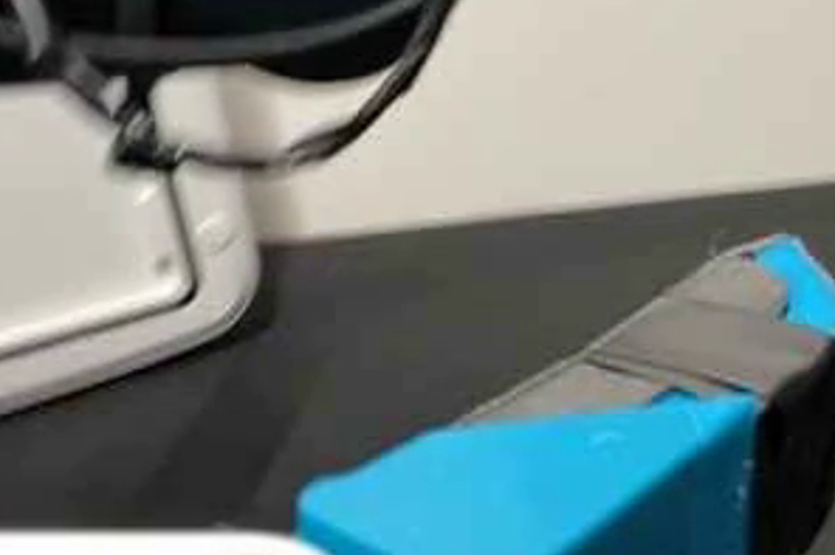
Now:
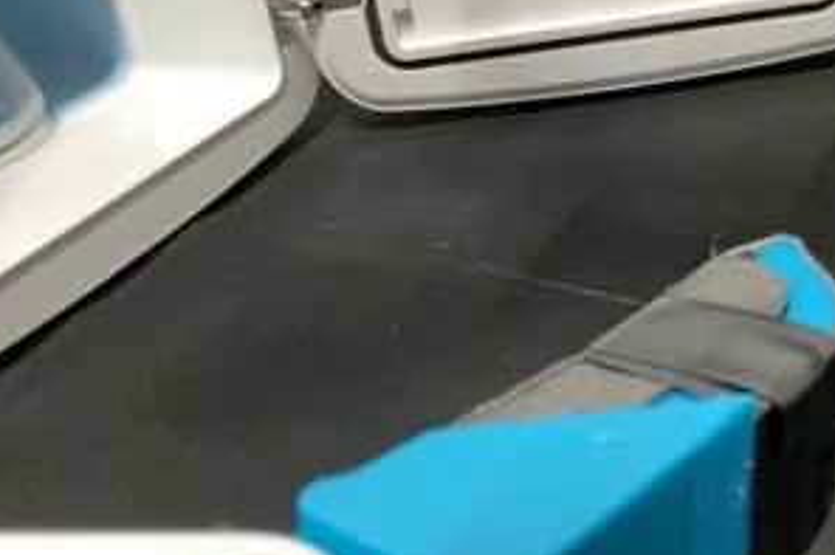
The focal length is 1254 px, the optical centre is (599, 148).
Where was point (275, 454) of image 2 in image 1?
out of view
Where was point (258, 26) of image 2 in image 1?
out of view
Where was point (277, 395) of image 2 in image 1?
out of view
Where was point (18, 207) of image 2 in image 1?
out of view
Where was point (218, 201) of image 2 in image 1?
out of view
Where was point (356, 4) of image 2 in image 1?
out of view
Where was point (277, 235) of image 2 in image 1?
out of view
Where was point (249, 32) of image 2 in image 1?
out of view
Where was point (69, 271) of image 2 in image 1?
out of view
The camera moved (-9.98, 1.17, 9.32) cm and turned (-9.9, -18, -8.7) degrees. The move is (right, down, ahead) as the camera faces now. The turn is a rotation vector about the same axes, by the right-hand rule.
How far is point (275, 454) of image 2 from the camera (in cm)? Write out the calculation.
Match in image 1: out of view, so can't triangulate
Depth by eye ≈ 35.5 cm
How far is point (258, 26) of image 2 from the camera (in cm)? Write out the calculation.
Match in image 1: out of view, so can't triangulate
Depth by eye ≈ 53.3 cm
